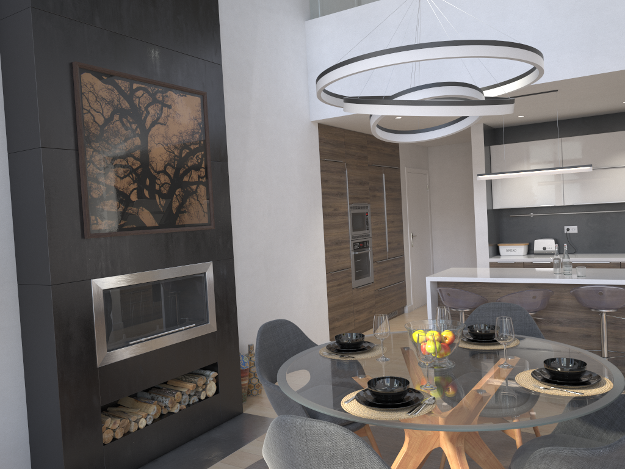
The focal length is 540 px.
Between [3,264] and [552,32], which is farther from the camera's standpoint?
[552,32]

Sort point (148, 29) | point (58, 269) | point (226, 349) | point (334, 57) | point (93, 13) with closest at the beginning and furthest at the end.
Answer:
point (58, 269)
point (93, 13)
point (148, 29)
point (226, 349)
point (334, 57)

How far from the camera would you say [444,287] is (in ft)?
16.0

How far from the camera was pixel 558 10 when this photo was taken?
4448mm

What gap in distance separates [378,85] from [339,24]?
0.79 metres

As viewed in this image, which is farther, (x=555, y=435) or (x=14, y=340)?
(x=14, y=340)

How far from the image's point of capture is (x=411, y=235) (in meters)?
8.10

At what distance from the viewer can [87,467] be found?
3.04m

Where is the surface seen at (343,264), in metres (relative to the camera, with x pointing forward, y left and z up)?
(6.30, -0.37, -0.35)

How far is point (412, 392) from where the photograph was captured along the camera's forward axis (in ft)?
6.81

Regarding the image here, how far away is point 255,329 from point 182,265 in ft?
4.55

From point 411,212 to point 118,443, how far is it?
19.0 feet

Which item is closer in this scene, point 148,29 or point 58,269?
point 58,269

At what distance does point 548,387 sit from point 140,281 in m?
2.39

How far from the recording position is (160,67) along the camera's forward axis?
3.59 metres

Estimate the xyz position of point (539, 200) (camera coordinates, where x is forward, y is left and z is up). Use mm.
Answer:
(6553, -2745, 410)

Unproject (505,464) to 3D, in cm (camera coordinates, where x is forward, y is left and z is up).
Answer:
(311, -111, -132)

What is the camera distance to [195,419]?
3.77 metres

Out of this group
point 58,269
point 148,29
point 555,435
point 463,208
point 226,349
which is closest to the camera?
point 555,435

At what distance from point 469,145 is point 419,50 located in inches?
268

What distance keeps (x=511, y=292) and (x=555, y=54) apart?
2088 mm

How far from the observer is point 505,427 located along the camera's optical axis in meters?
1.77

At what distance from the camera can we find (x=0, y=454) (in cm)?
295
